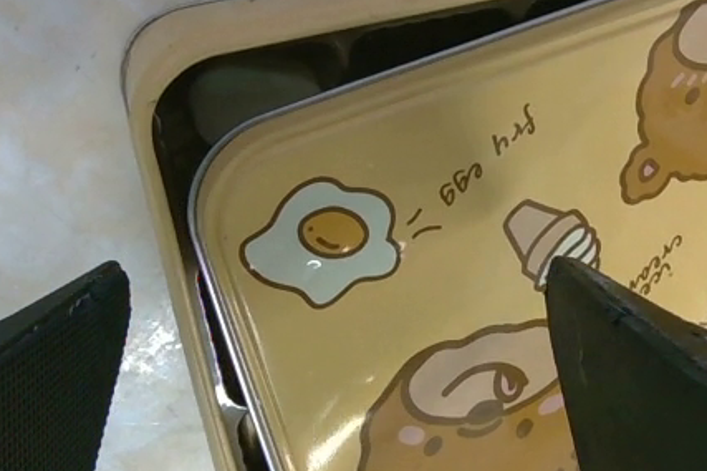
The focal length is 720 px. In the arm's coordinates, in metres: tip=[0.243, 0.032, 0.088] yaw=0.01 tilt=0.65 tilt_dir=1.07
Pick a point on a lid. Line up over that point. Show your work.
Lid: at (626, 138)
Spot straight below the gripper: (331, 269)
Offset right in the image ≈ 0.073 m
Offset up in the image ≈ 0.023 m
Image right, in the arm's axes = (cos(yaw), sin(yaw)) = (cos(0.01), sin(0.01)) = (1.000, 0.010)
Image up, in the arm's axes = (-sin(yaw), cos(yaw)) = (-0.010, 1.000)
Move = offset right * image right + offset up * image up = 0.073 * (1.000, 0.010) + 0.023 * (-0.010, 1.000) = (0.073, 0.024) m
Goal = tip + move = (0.243, 0.032) + (0.073, 0.024) = (0.316, 0.056) m
Length of the move = sqrt(0.073^2 + 0.024^2) = 0.077 m
Lined up before the move (within 0.02 m)? 0.077 >= 0.02, so no
